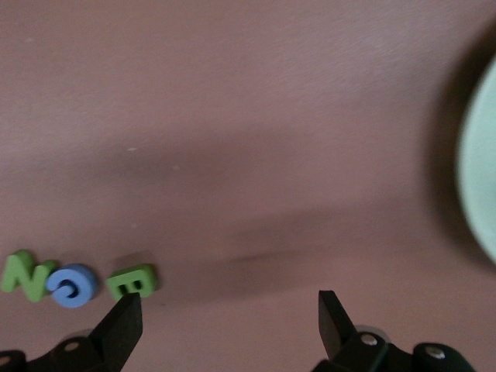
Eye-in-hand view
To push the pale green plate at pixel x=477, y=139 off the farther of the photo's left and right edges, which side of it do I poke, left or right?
Right
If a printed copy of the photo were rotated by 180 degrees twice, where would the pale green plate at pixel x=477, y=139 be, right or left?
Right
